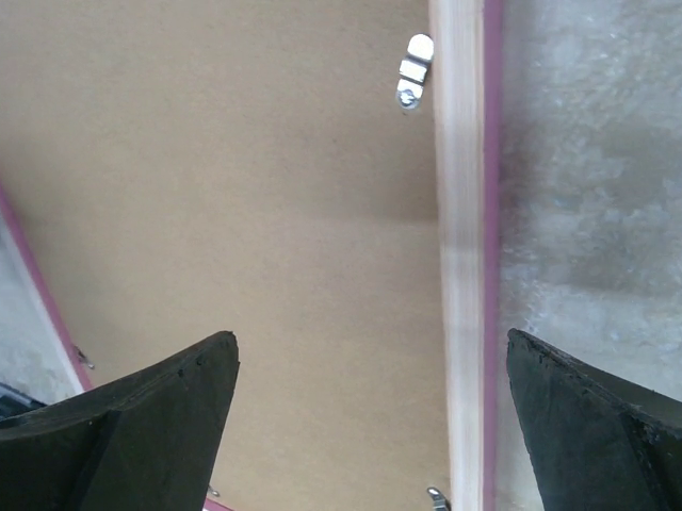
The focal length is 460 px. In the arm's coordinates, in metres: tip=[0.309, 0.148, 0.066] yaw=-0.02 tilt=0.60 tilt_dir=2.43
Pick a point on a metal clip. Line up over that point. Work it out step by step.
Metal clip: pixel (419, 53)
Going straight down, the gripper lands at: (431, 275)
Error right in the image ≈ -0.008 m
Error up in the image ≈ 0.084 m
Image right, in the arm's axes = (cos(yaw), sin(yaw)) = (cos(-0.02), sin(-0.02)) = (1.000, -0.020)
Image up, in the arm's axes = (-sin(yaw), cos(yaw)) = (0.020, 1.000)
Move = error right × image right + error up × image up = -0.008 × (1.000, -0.020) + 0.084 × (0.020, 1.000) = (-0.006, 0.084) m
Target = tip + move = (0.309, 0.148) + (-0.006, 0.084) = (0.303, 0.232) m
Length of the move = √((-0.006)² + 0.084²) = 0.084 m
Lined up to begin with (within 0.02 m)? 0.084 ≥ 0.02, so no
